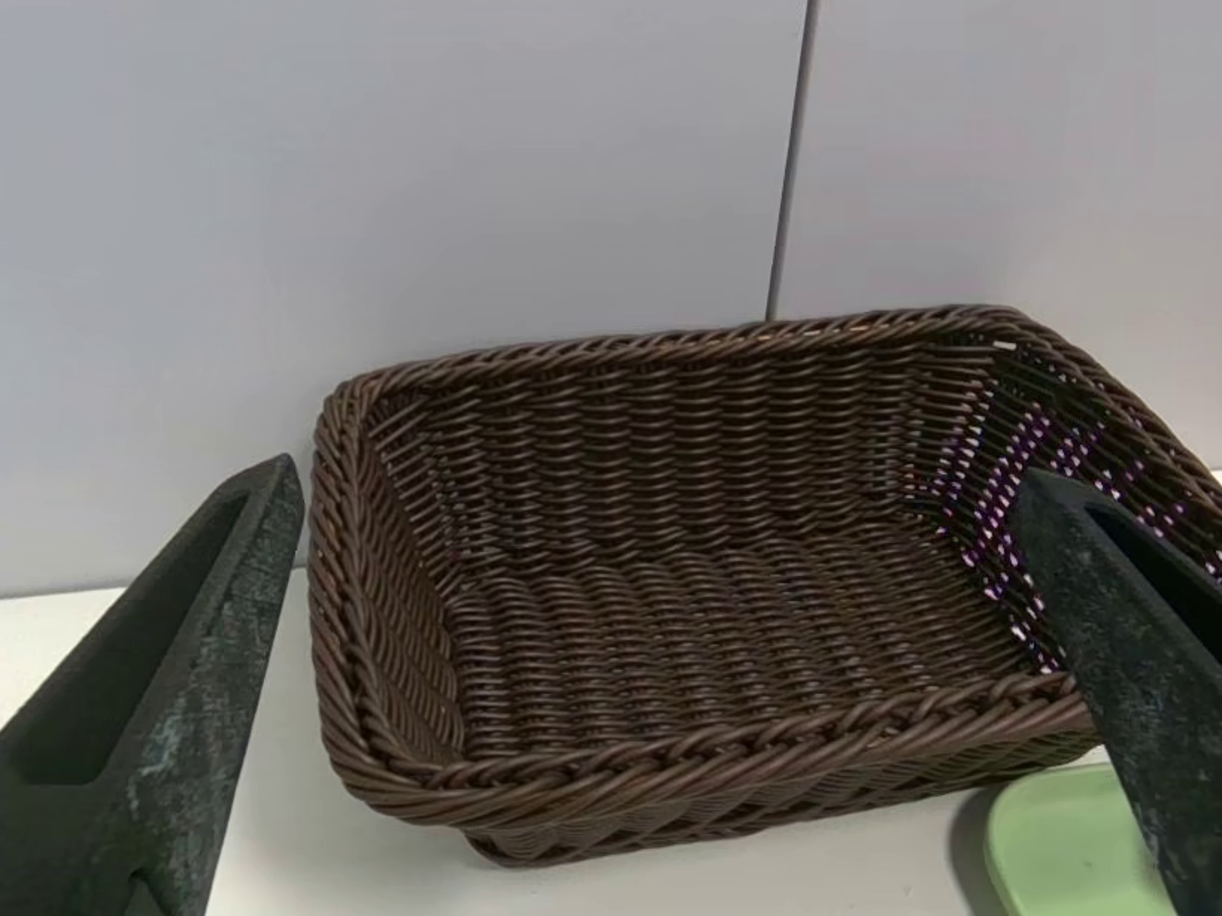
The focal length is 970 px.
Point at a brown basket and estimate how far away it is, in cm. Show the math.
Location: (678, 624)
Edge pixels: (772, 325), (842, 812)
Span in pixels = √((842 − 772)² + (812 − 325)²) = 492 px
True span ≈ 18.7 cm
Depth = focal length × true span ÷ span in pixels = 970 × 18.7 ÷ 492 = 36.9 cm
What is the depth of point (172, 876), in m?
0.078
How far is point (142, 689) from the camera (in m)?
0.081
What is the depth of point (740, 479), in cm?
41.9
